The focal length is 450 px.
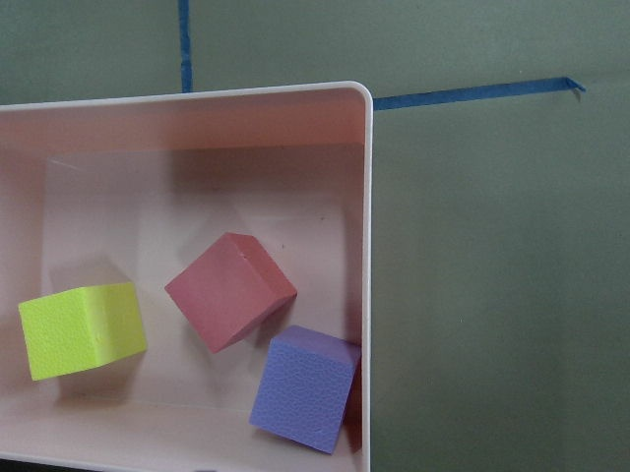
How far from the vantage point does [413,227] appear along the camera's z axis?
1.174ft

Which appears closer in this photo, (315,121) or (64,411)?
(315,121)

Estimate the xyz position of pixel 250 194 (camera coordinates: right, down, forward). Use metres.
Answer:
(-0.055, -0.034, 0.384)

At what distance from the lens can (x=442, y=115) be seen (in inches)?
14.08

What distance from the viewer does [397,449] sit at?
0.352m

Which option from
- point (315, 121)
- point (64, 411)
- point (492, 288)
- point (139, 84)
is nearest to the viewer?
point (315, 121)

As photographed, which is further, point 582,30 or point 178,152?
point 178,152

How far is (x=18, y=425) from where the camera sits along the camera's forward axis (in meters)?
0.354

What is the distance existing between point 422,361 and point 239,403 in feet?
0.505

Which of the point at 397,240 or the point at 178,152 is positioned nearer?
the point at 397,240

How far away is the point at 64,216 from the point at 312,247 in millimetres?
236

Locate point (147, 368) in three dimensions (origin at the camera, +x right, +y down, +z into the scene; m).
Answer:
(-0.147, 0.117, 0.396)

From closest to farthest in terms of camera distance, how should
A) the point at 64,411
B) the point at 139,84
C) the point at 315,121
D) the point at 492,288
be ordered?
the point at 315,121, the point at 492,288, the point at 64,411, the point at 139,84

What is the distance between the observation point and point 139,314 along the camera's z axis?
1.303 feet

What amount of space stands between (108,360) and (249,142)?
0.669ft

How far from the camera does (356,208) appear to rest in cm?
36.6

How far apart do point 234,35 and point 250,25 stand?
0.65 inches

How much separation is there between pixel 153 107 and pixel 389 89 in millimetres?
182

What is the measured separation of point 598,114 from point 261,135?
9.96 inches

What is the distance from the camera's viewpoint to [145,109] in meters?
0.304

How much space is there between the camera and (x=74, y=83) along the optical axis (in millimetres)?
426

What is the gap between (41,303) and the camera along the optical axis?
34.8 cm

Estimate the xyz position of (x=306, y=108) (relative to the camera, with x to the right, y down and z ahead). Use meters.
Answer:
(-0.006, -0.083, 0.299)
